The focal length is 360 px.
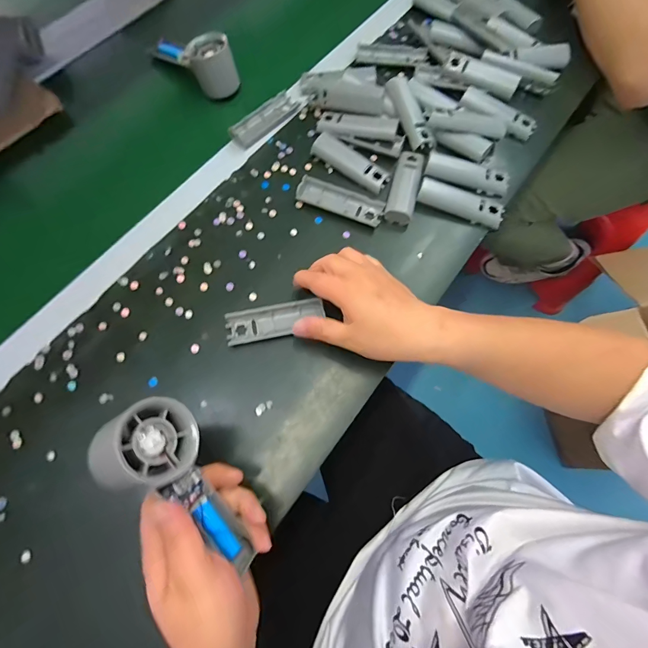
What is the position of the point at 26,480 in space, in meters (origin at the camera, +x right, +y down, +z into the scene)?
(-0.280, 0.147, 0.338)

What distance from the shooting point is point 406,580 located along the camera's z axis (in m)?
0.34

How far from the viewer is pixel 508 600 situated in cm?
24.8

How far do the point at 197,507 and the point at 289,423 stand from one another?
11.5 centimetres

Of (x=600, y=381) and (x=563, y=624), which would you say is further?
(x=600, y=381)

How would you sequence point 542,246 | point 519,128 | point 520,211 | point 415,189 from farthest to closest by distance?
point 542,246
point 520,211
point 519,128
point 415,189

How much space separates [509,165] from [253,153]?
1.128ft

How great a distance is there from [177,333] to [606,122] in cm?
92.1

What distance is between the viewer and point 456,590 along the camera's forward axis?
12.19 inches

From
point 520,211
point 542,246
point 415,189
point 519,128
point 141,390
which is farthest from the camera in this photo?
point 542,246

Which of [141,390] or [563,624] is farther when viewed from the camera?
[141,390]

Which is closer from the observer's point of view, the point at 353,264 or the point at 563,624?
the point at 563,624

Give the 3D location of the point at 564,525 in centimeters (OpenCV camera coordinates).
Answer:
(20.8, 17.4, 31.1)

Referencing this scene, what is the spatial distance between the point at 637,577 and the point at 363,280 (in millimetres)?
282

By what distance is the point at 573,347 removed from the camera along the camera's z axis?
329 millimetres

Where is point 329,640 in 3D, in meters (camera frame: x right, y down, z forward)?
(0.006, 0.357, 0.406)

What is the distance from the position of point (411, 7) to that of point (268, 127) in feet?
1.15

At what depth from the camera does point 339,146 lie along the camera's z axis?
0.46 metres

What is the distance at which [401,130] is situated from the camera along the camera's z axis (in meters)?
0.47

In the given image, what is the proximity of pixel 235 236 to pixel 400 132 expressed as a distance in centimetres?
25.8

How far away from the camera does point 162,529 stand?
24.3cm

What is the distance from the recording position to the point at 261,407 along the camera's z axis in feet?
1.18

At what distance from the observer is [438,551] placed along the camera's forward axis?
1.144ft
